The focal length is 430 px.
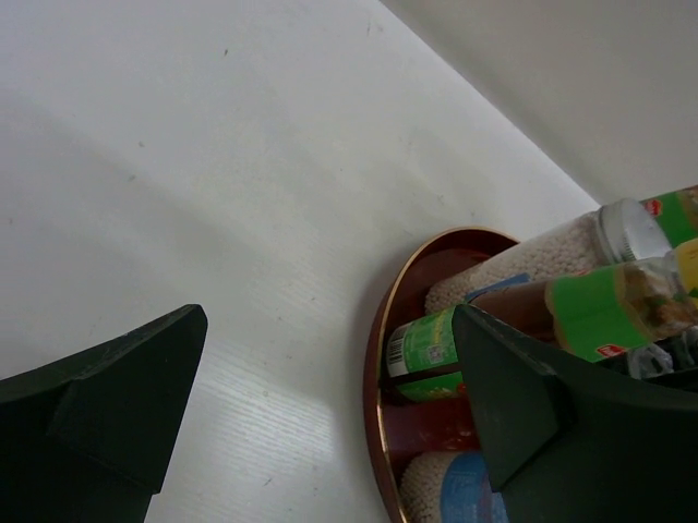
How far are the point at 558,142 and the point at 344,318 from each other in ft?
1.538

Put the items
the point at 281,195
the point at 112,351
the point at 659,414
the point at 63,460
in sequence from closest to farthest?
the point at 659,414, the point at 63,460, the point at 112,351, the point at 281,195

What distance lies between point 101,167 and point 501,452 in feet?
0.778

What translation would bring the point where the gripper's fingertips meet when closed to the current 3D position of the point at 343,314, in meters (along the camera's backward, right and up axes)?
(-0.138, 0.006, -0.015)

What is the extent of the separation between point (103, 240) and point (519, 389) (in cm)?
21.1

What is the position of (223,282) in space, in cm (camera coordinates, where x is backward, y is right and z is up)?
(-24.9, -6.9, -0.9)

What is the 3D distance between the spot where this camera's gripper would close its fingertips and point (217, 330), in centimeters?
11.0

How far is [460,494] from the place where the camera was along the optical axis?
0.723ft

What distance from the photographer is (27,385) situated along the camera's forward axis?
0.260 feet

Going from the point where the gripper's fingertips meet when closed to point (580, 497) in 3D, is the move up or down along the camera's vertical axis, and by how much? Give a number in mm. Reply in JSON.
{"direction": "down", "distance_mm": 23}

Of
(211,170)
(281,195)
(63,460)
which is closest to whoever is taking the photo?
(63,460)

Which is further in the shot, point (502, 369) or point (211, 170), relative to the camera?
point (211, 170)

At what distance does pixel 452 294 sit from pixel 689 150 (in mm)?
469

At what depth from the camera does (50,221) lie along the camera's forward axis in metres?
0.210

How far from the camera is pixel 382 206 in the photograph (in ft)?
1.138

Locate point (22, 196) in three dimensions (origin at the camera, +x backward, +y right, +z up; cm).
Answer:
(-20.7, -15.7, 3.5)

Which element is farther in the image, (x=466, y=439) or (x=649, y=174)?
(x=649, y=174)

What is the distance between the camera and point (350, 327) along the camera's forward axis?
287 mm

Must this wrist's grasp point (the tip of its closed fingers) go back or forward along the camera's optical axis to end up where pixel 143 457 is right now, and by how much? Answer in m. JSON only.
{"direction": "back", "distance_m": 0.042}

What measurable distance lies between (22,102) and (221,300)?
147 mm

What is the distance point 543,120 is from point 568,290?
0.467 meters

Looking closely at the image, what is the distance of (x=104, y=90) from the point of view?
9.85 inches

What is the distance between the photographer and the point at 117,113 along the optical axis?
24.9 centimetres

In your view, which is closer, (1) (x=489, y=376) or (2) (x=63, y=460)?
(2) (x=63, y=460)

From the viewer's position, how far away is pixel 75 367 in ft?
0.294

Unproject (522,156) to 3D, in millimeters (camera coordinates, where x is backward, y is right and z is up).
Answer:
(-523, 225, 138)

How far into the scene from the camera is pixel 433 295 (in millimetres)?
324
